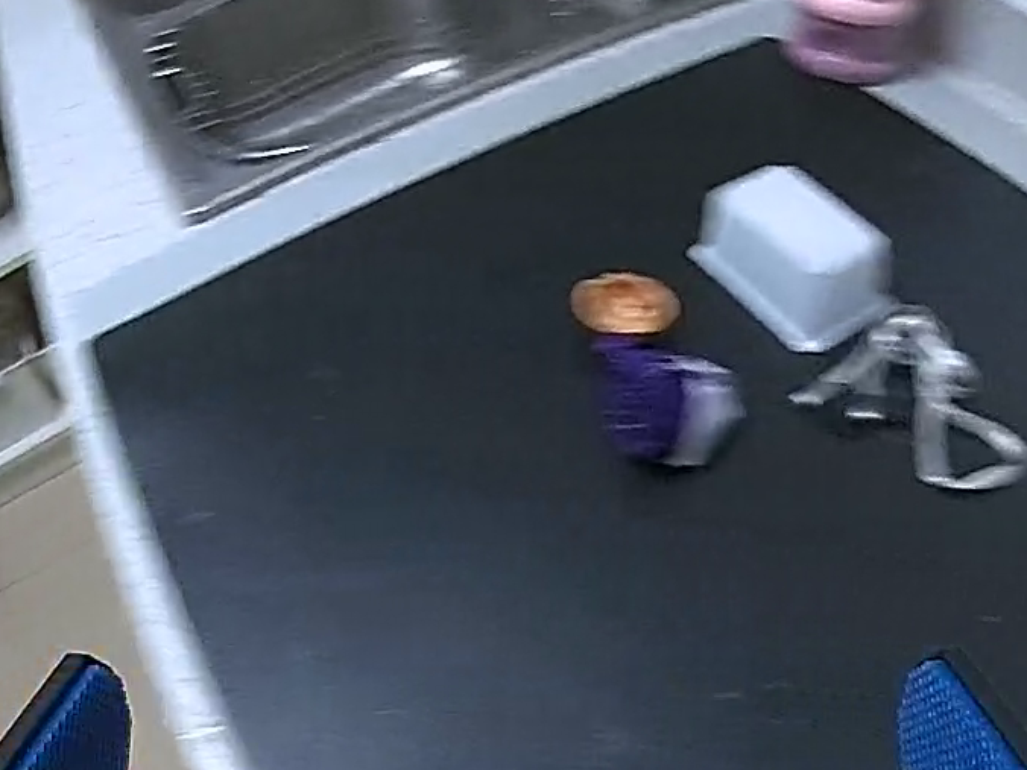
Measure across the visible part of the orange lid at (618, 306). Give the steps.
Actual size ≈ 4.6 cm
Opposite edges: (570, 306), (681, 306)
Apparent size = 681 − 570 = 111 px
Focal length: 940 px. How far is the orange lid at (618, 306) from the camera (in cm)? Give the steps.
Distance from the camera = focal length × actual size ÷ apparent size = 940 × 4.6 ÷ 111 = 39.0 cm
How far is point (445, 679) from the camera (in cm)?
30.2
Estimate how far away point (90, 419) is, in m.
0.402
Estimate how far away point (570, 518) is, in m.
0.338
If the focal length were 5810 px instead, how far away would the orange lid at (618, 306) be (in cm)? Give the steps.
Distance from the camera = focal length × actual size ÷ apparent size = 5810 × 4.6 ÷ 111 = 240.8 cm
